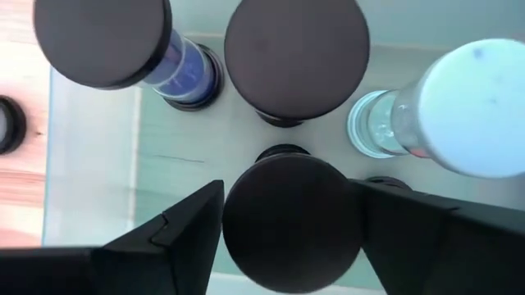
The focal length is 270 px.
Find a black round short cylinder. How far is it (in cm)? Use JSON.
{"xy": [292, 213], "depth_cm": 8.2}
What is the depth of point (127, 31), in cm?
8.6
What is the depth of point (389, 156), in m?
0.179
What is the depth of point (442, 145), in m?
0.083
